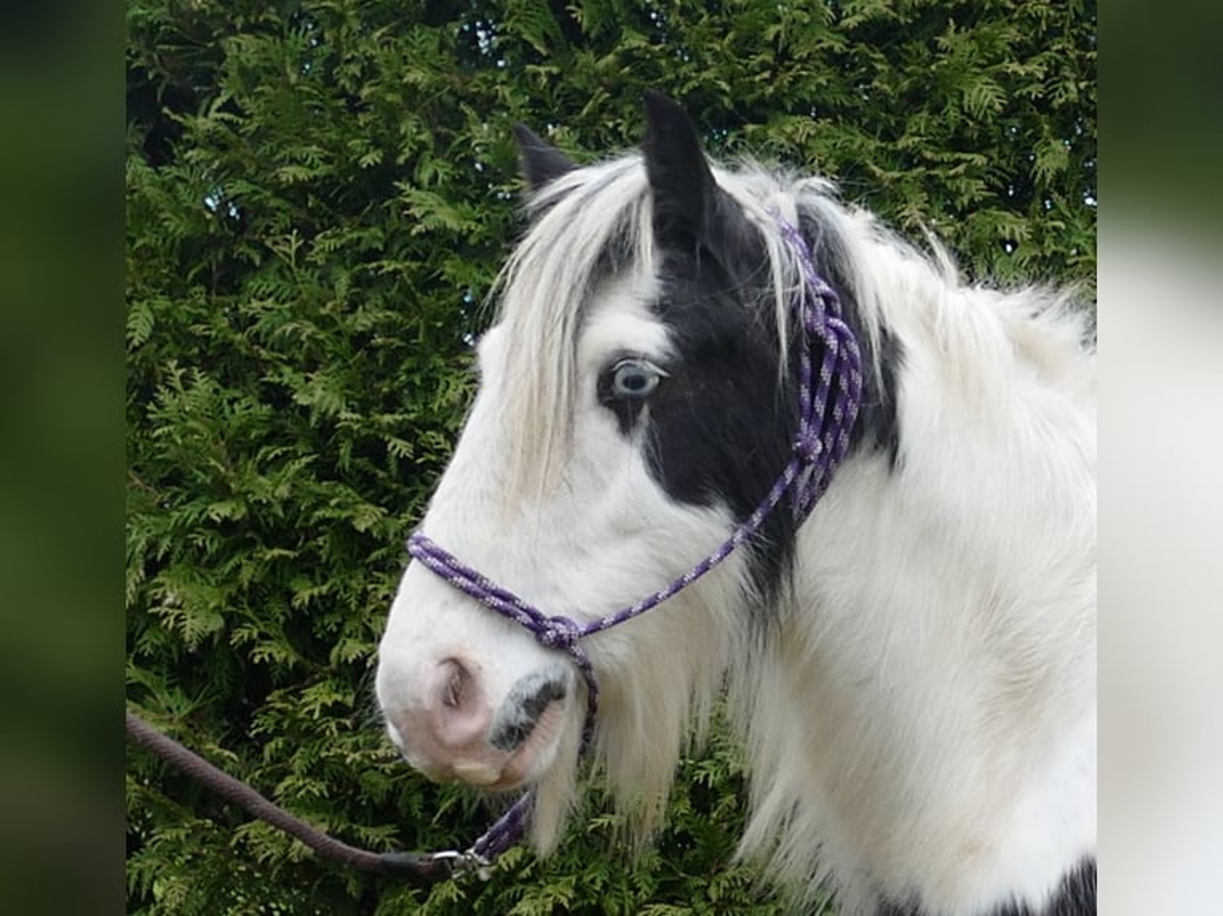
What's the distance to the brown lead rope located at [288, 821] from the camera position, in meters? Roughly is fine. 1.4 metres
